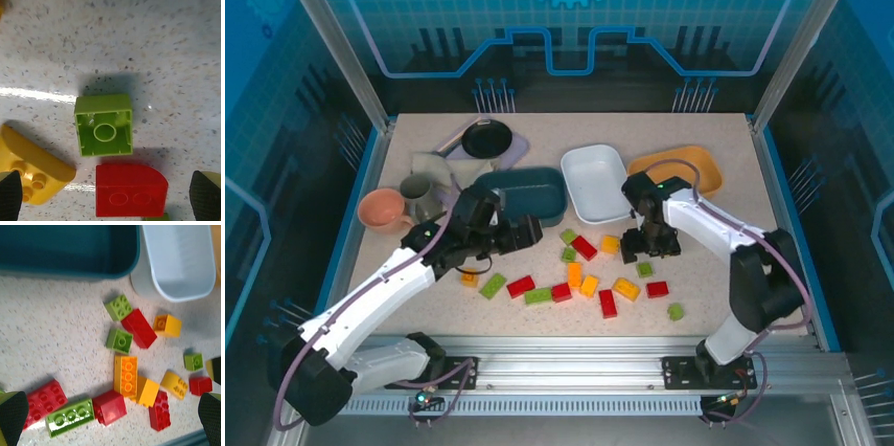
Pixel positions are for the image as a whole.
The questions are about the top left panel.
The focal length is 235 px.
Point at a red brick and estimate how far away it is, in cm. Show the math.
Position in the image: (132, 189)
Endpoints: (96, 189), (167, 190)
Apparent span = √((167 − 96)² + (190 − 189)²) = 71 px
Physical span ≈ 4.7 cm
Distance = focal length × physical span / apparent span = 235 × 4.7 / 71 = 15.6 cm
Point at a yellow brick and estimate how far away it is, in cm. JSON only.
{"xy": [26, 165], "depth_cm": 14.8}
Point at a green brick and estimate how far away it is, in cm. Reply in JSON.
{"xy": [103, 124], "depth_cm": 13.3}
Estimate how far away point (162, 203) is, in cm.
16.0
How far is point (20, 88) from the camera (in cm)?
14.5
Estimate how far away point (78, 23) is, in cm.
12.8
